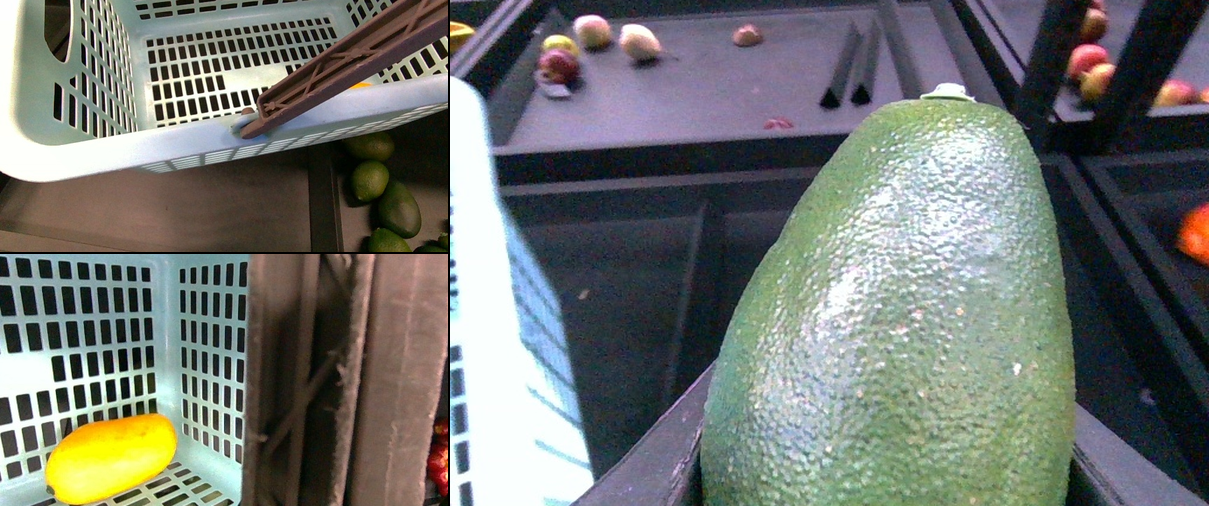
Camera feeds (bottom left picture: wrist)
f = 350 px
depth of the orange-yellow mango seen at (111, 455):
0.277 m
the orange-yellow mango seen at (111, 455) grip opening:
0.062 m
